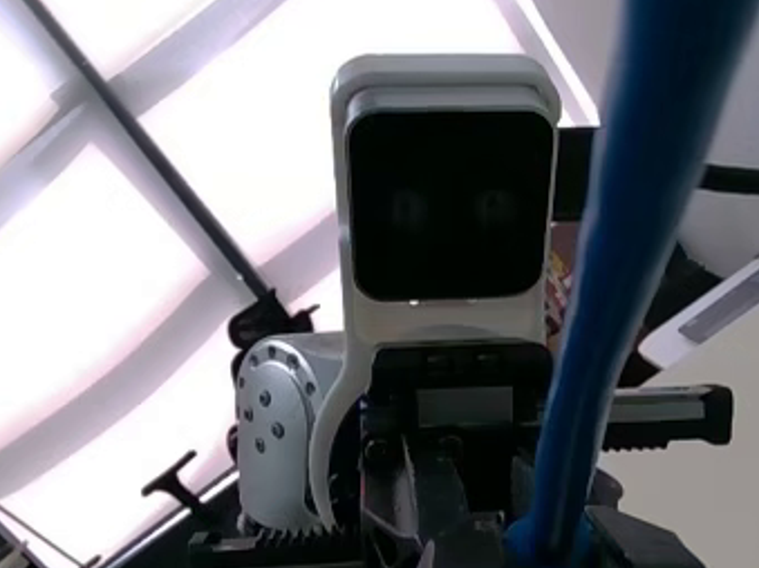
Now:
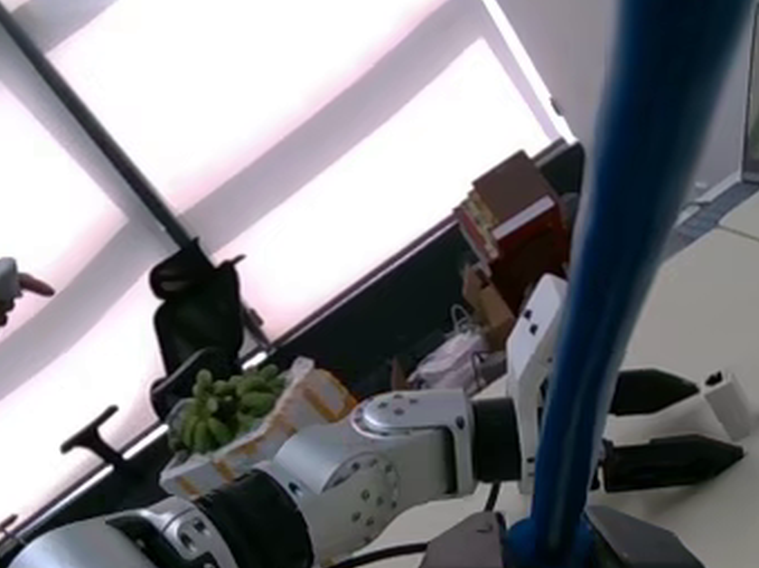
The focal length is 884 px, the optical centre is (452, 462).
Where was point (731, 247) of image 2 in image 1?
out of view
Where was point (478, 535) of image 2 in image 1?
on the gripper
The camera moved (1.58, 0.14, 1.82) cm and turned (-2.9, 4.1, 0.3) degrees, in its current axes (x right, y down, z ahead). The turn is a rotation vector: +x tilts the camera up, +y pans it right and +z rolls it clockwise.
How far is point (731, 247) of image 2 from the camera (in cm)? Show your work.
Match in image 1: out of view, so can't triangulate
Depth ~ 68.6 cm
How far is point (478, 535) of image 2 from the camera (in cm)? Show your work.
Match in image 1: it moves with the camera, so can't triangulate
Depth ~ 8.6 cm
